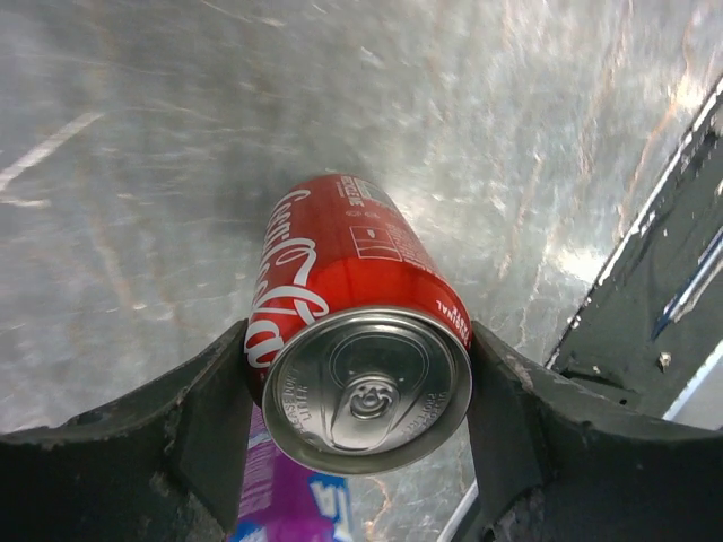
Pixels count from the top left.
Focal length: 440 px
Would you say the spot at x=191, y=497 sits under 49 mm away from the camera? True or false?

false

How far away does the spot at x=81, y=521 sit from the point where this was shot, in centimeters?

5.7 cm

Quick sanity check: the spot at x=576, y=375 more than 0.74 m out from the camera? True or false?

false

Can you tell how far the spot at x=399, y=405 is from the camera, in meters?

0.114 m

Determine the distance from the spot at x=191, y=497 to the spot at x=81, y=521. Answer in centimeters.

2.8 cm

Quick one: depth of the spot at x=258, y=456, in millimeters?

222 mm

